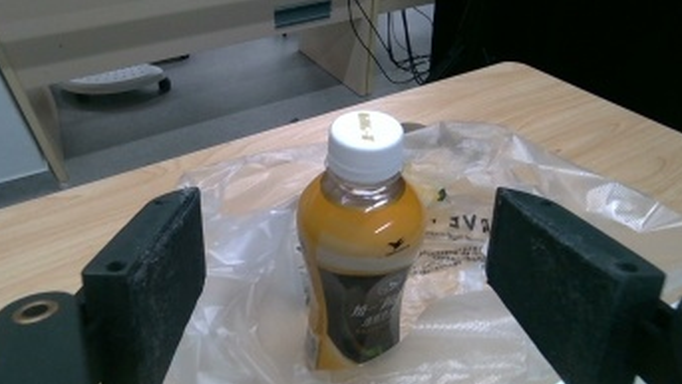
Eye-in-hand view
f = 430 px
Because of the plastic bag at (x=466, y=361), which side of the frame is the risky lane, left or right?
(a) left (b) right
b
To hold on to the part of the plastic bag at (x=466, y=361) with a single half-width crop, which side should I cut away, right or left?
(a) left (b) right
a
